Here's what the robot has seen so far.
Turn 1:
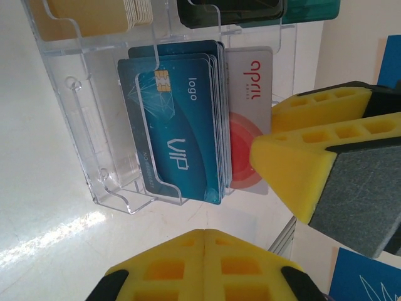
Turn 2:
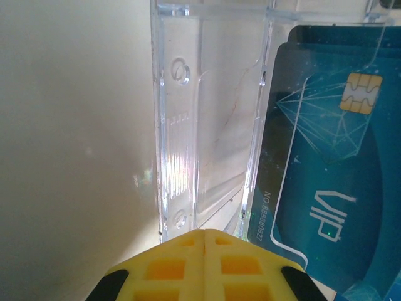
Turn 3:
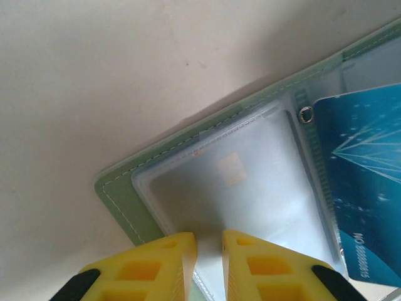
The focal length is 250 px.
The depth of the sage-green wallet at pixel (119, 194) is 8.6 cm.
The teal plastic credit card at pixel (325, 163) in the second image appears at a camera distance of 8.5 cm.
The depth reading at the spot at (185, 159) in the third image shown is 8.8 cm.
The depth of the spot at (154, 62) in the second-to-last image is 7.2 cm.
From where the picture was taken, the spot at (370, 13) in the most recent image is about 9.4 cm away.
